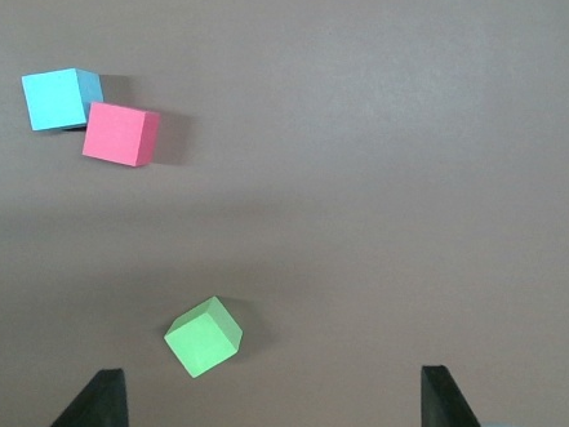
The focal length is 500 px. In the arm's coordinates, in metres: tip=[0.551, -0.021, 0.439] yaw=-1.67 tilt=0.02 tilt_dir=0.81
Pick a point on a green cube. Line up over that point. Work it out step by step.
Green cube: at (204, 337)
Spot straight below the gripper: (302, 203)
Offset right in the picture ≈ -0.109 m
Offset up in the picture ≈ -0.143 m
Picture right, in the arm's axes = (cos(yaw), sin(yaw)) = (cos(-1.67), sin(-1.67)) = (-0.099, -0.995)
Picture up, in the arm's axes = (-sin(yaw), cos(yaw)) = (0.995, -0.099)
Move = offset right * picture right + offset up * picture up = -0.109 * (-0.099, -0.995) + (-0.143) * (0.995, -0.099) = (-0.131, 0.123) m
New position = tip + move = (0.551, -0.021) + (-0.131, 0.123) = (0.420, 0.102) m
Length of the move = sqrt((-0.131)^2 + 0.123^2) = 0.180 m
Lined up before the move (within 0.02 m)? 0.180 >= 0.02, so no
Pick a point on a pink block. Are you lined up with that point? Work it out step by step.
Pink block: at (120, 134)
Spot straight below the gripper: (302, 203)
Offset right in the picture ≈ -0.192 m
Offset up in the picture ≈ 0.083 m
Picture right, in the arm's axes = (cos(yaw), sin(yaw)) = (cos(-1.67), sin(-1.67)) = (-0.099, -0.995)
Picture up, in the arm's axes = (-sin(yaw), cos(yaw)) = (0.995, -0.099)
Move = offset right * picture right + offset up * picture up = -0.192 * (-0.099, -0.995) + 0.083 * (0.995, -0.099) = (0.102, 0.183) m
New position = tip + move = (0.551, -0.021) + (0.102, 0.183) = (0.653, 0.162) m
Length of the move = sqrt(0.102^2 + 0.183^2) = 0.210 m
Lined up (within 0.02 m)? 0.210 >= 0.02, so no
